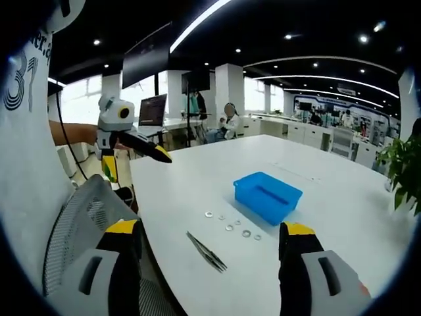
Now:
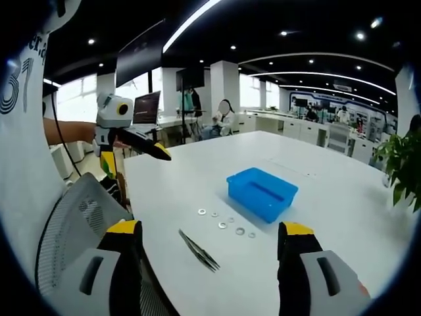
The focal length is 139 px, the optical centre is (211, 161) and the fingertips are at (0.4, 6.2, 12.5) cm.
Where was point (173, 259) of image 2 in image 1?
[181, 260]
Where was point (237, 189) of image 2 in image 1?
[243, 192]
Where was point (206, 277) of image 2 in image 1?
[213, 278]
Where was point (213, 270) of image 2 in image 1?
[220, 270]
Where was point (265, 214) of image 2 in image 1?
[271, 218]
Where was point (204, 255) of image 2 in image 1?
[212, 256]
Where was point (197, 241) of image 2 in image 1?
[205, 242]
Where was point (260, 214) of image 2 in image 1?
[265, 218]
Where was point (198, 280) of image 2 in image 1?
[205, 281]
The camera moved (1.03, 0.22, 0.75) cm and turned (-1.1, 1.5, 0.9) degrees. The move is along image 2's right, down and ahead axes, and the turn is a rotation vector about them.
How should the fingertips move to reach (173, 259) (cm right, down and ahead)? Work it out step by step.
Match in image 1: (181, 260)
Lens distortion: too large to triangulate
Estimated depth: about 20.3 cm
Right of the camera: about -7.0 cm
Down from the camera: about 18.0 cm
From the fingertips = (right, down, depth) - fingertips = (-7.0, 18.0, 20.3) - (0.4, 6.2, 12.5) = (-7.4, 11.8, 7.8) cm
Would the fingertips close on that exact spot? no
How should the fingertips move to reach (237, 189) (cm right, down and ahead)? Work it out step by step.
Match in image 1: (243, 192)
Lens distortion: small
With the camera's turn undone = (243, 192) rotated by (1.1, -1.5, -0.9) degrees = (240, 189)
Parallax in x = 240 - 237 = 3 px, too small to triangulate
Estimated depth: about 35.0 cm
Right of the camera: about 6.5 cm
Down from the camera: about 7.2 cm
From the fingertips = (right, down, depth) - fingertips = (6.5, 7.2, 35.0) - (0.4, 6.2, 12.5) = (6.1, 1.0, 22.5) cm
Would the fingertips close on that exact spot? no
